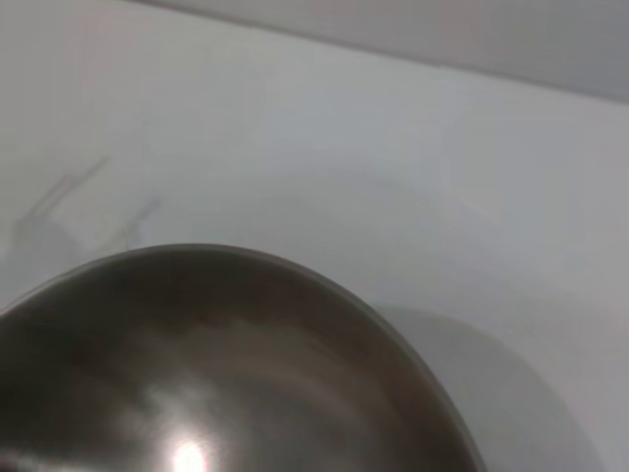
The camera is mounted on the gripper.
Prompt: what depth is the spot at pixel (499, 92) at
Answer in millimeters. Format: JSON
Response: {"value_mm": 398}

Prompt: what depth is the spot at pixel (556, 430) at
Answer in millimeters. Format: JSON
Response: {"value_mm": 280}

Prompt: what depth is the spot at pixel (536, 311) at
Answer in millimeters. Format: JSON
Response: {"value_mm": 313}

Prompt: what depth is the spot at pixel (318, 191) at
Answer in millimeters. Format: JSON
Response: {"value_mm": 364}

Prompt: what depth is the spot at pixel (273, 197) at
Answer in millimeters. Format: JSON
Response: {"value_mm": 364}

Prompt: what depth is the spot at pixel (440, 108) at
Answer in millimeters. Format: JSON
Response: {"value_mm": 394}

